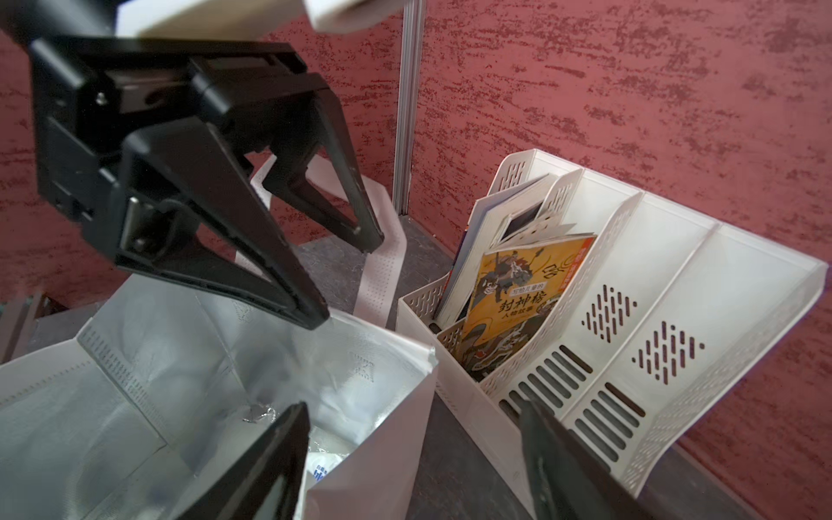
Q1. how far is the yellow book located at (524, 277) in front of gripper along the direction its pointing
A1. About 240mm along the axis.

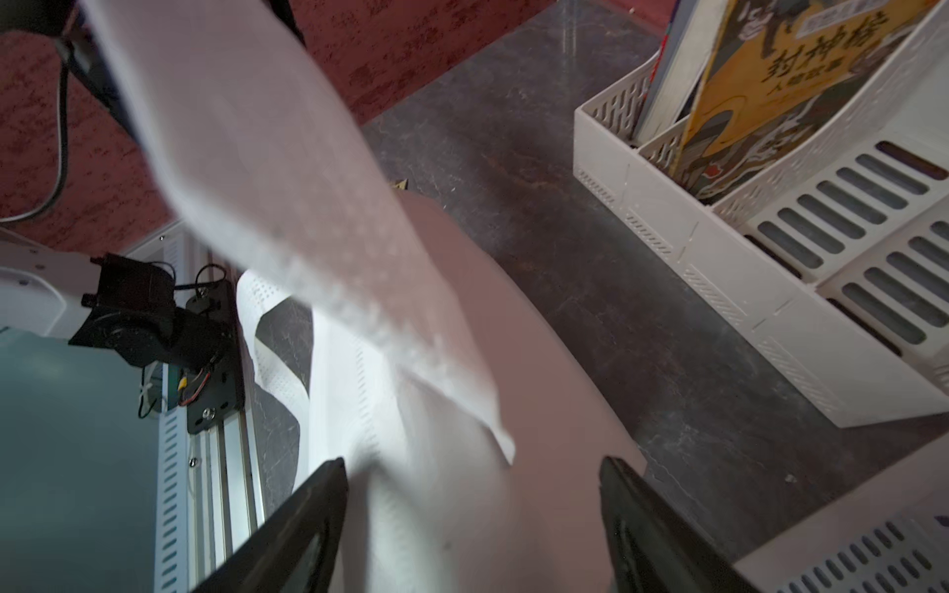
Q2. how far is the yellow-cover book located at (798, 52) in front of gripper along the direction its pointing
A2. About 210mm along the axis.

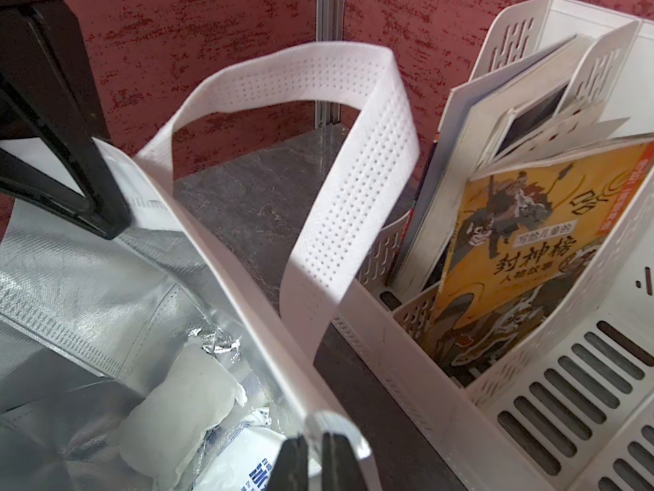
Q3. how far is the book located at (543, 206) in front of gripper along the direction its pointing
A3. About 215mm along the axis.

